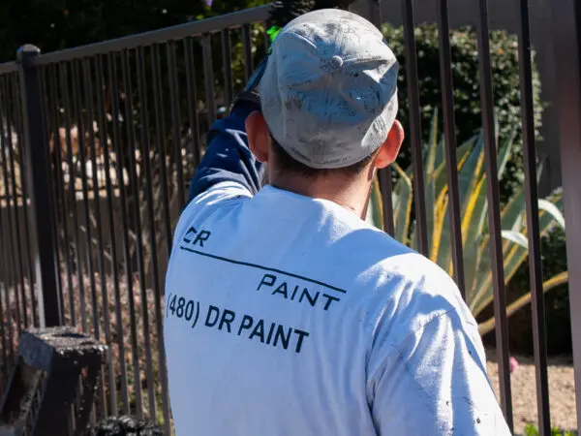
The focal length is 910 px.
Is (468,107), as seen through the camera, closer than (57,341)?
No

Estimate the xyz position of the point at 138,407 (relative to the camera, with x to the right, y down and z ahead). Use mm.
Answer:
(-599, 748, 3598)

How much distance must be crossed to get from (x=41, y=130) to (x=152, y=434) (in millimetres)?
1814

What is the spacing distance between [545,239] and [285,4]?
5.83 metres

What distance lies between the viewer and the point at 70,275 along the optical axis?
4.07 metres

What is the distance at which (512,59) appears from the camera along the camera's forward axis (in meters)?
9.42

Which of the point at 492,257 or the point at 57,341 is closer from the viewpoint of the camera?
the point at 492,257

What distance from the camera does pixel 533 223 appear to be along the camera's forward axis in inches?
78.5

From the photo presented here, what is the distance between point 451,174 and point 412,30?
38cm

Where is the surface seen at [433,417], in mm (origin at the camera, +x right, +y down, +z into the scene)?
(183, 256, 1169)

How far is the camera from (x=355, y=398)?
123cm

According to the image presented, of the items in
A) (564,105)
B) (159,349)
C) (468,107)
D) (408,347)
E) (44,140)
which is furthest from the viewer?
(468,107)

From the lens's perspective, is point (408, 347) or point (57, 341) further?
point (57, 341)

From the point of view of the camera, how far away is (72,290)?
414 cm

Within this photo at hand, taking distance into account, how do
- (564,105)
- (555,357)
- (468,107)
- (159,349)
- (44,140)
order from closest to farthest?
(564,105), (159,349), (44,140), (555,357), (468,107)

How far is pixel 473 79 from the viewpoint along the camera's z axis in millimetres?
9219

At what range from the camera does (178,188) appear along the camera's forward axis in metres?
3.22

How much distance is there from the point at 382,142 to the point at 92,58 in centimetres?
268

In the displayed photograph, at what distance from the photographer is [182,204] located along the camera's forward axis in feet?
10.0

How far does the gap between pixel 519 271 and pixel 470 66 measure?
276cm

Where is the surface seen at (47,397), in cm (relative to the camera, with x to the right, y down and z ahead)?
(-95, 70, 355)

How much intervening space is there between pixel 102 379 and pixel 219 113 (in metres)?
1.45

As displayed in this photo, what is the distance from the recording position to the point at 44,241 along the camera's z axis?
4277mm
